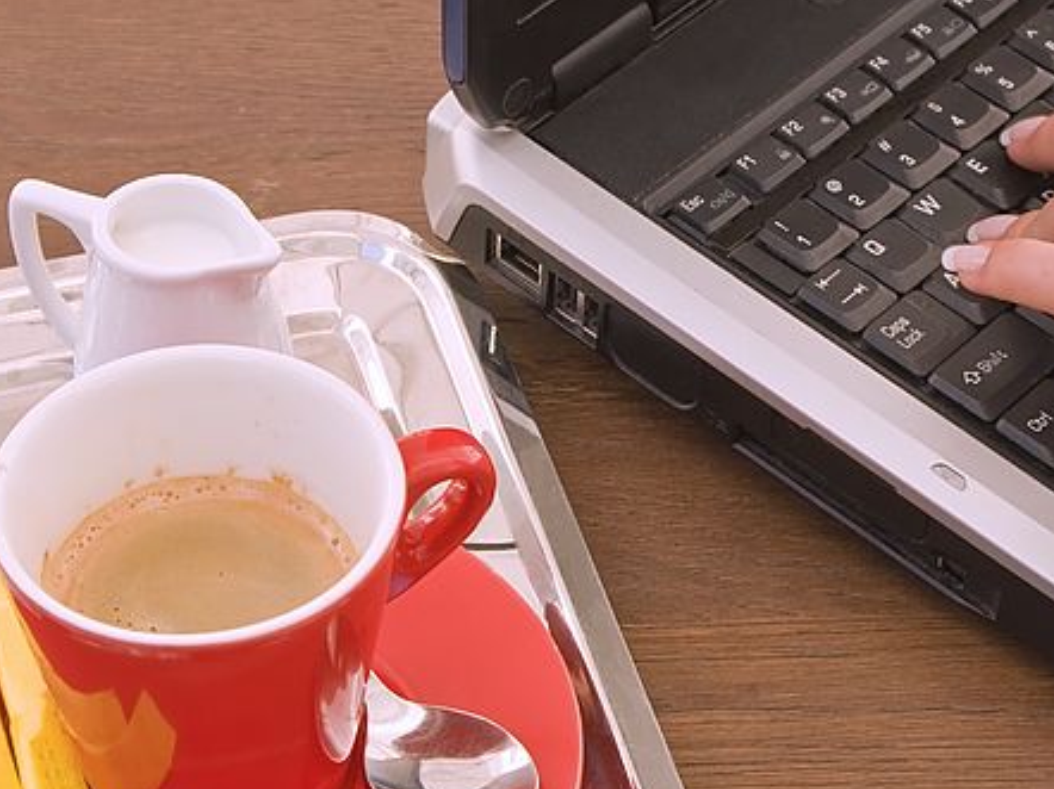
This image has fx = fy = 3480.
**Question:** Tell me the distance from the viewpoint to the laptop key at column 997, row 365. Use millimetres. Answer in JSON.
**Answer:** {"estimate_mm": 745}

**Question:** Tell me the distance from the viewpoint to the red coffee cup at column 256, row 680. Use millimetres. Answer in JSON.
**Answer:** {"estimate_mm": 617}

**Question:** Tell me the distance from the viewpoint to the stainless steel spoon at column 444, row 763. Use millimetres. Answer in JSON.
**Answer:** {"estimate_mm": 680}

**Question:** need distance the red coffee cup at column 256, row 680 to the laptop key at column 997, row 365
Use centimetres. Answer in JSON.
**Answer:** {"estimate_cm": 19.8}

